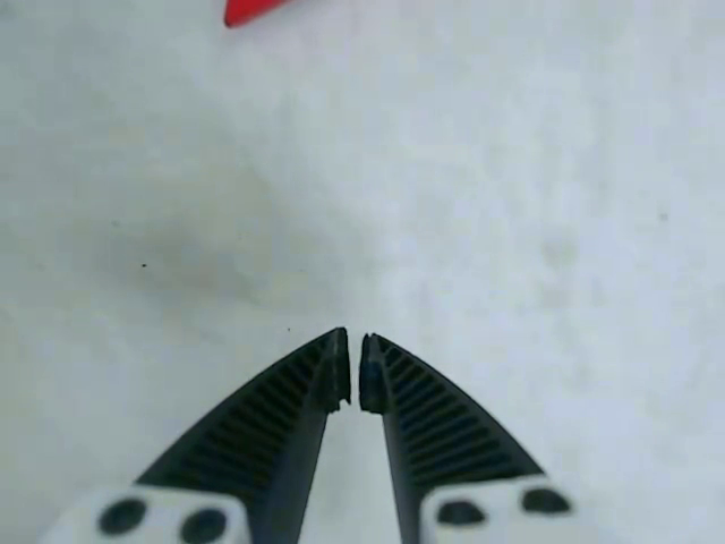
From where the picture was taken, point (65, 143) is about 11.5 centimeters away.
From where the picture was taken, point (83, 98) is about 10.9 centimeters away.
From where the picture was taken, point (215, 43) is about 10.3 centimeters away.
